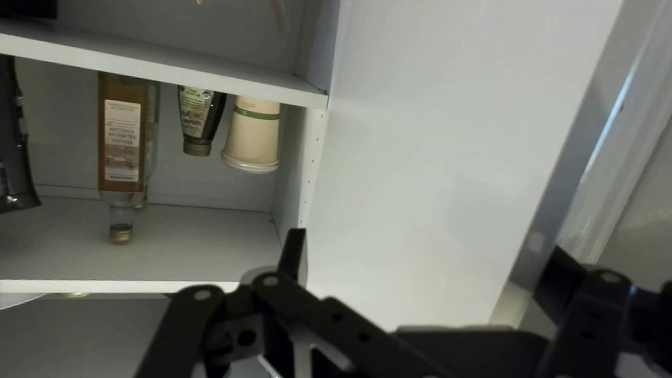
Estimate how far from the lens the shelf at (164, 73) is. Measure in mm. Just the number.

431

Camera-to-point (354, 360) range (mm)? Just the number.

78

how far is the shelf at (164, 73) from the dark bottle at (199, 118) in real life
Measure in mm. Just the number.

122

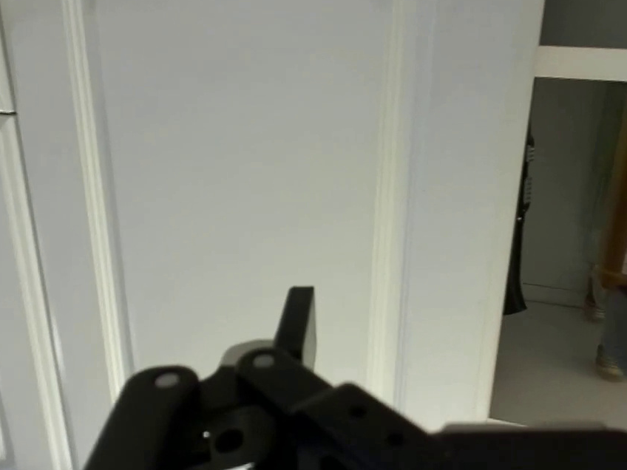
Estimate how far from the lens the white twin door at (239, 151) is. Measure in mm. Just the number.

373

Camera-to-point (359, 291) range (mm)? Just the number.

375

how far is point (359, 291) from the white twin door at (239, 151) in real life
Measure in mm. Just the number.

126

